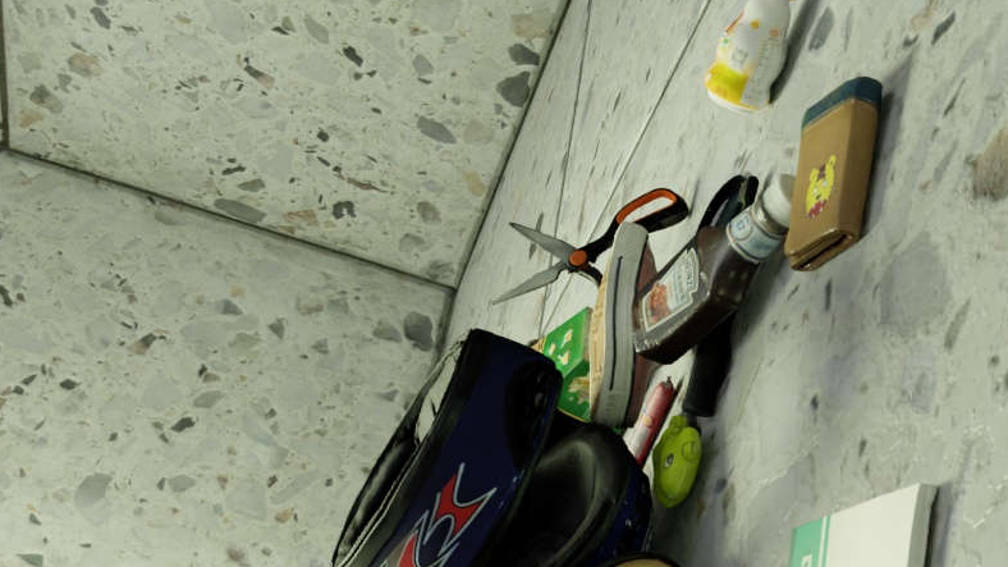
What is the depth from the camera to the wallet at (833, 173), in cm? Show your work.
Opposite edges: (846, 81), (821, 266)
True size parallel to the image plane: about 13.0 cm
Size in the image = sqrt((846 - 821)^2 + (266 - 81)^2) = 187 px
Focal length: about 1170 px
Distance from the camera = focal length * true size / size in the image = 1170 * 13.0 / 187 = 81.3 cm
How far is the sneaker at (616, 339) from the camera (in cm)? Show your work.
Opposite edges: (623, 223), (623, 429)
True size parallel to the image plane: about 19.0 cm
Size in the image = 429 - 223 = 206 px
Distance from the camera = focal length * true size / size in the image = 1170 * 19.0 / 206 = 107.9 cm
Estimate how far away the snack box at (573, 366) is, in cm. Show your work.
Opposite edges: (585, 307), (585, 420)
True size parallel to the image plane: about 11.9 cm
Size in the image = 420 - 307 = 113 px
Distance from the camera = focal length * true size / size in the image = 1170 * 11.9 / 113 = 123.2 cm
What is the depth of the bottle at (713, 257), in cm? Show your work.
Opposite edges: (794, 178), (635, 347)
True size parallel to the image plane: about 18.4 cm
Size in the image = sqrt((794 - 635)^2 + (347 - 178)^2) = 232 px
Distance from the camera = focal length * true size / size in the image = 1170 * 18.4 / 232 = 92.8 cm
